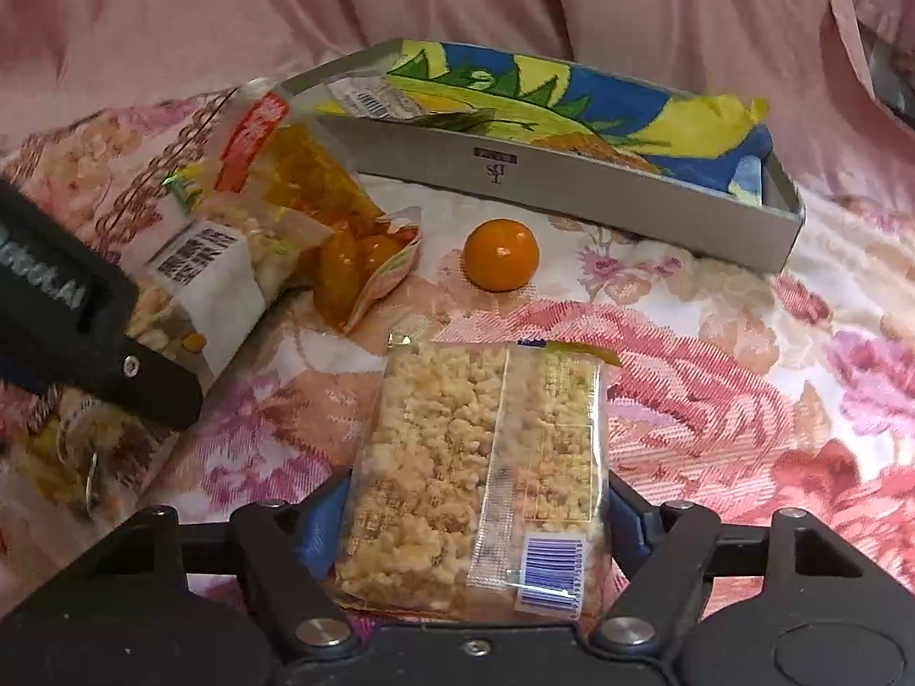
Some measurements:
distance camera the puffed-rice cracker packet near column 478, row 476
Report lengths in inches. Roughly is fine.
5 inches
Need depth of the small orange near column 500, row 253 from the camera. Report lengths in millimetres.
222 millimetres
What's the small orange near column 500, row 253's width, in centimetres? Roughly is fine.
3 centimetres
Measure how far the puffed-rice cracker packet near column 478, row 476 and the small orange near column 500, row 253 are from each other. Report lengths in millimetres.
125 millimetres
